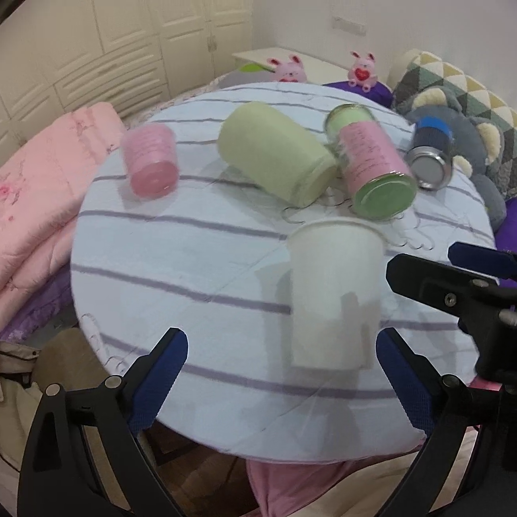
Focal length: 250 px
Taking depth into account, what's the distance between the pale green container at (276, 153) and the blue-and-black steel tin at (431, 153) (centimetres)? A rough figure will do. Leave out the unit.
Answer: 18
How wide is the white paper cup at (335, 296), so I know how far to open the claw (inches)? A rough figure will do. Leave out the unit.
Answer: 2
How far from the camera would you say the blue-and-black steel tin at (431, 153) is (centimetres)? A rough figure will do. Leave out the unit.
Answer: 22
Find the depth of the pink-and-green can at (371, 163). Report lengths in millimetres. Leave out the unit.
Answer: 193
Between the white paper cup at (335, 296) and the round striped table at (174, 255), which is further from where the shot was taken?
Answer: round striped table
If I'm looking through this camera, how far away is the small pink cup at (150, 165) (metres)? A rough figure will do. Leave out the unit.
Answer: 0.20
